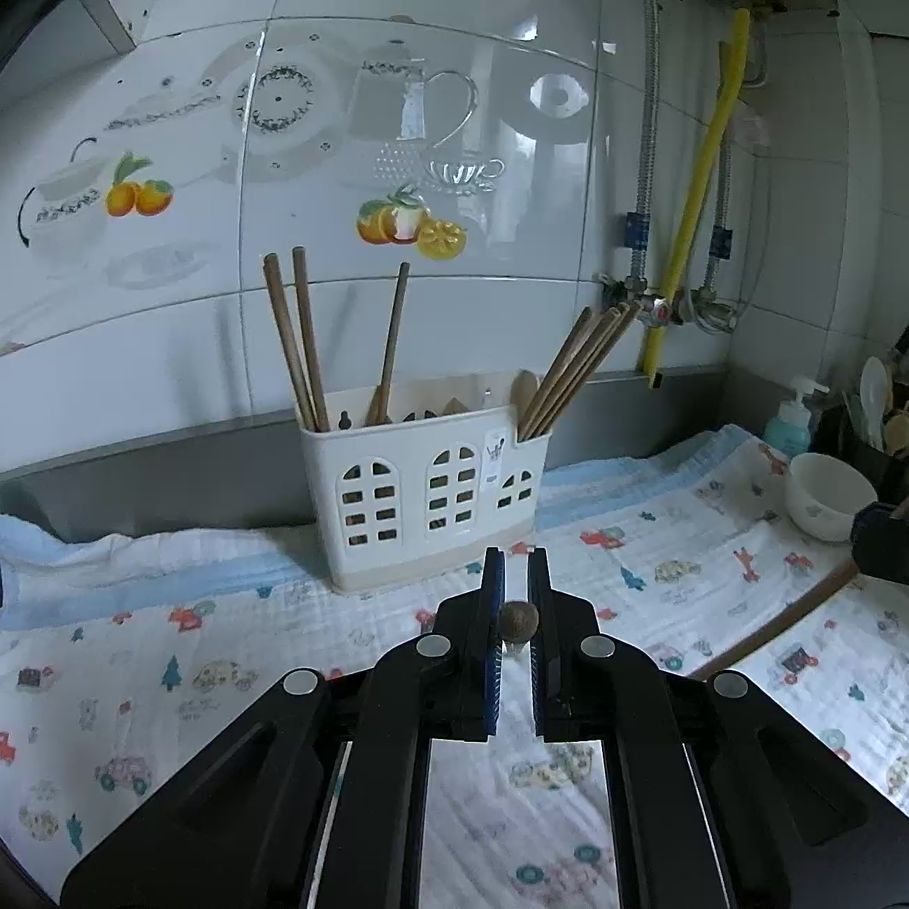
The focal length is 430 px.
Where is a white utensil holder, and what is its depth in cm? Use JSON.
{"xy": [410, 500], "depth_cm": 29.3}
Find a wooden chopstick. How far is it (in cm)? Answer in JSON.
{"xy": [270, 266], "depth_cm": 17.7}
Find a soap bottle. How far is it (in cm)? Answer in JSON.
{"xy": [787, 431], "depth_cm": 48.0}
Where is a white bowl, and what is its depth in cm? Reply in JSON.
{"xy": [826, 490], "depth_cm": 44.3}
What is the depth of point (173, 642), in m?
0.220
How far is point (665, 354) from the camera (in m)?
0.543
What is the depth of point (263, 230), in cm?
26.1
